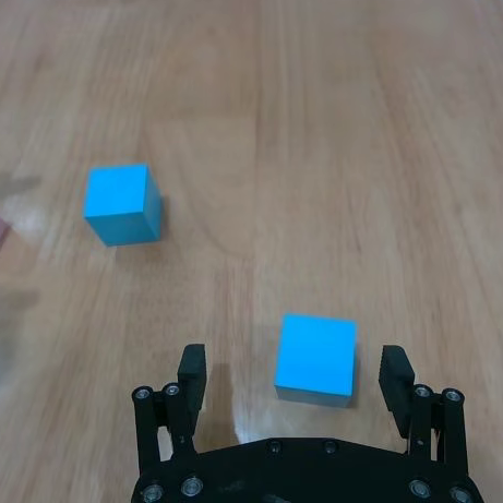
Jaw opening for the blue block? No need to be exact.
Width-wise, the blue block comes in at 3 cm.
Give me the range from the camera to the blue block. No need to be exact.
From where the picture was taken, the blue block is about 17 cm away.
